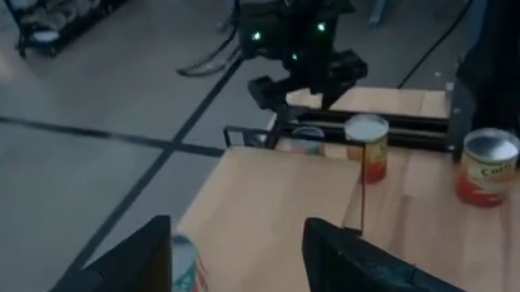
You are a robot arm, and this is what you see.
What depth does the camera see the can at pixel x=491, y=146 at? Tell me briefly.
The estimated depth of the can at pixel x=491, y=146 from the camera is 577 millimeters.
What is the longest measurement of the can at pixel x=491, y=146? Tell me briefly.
The actual length of the can at pixel x=491, y=146 is close to 117 millimeters.
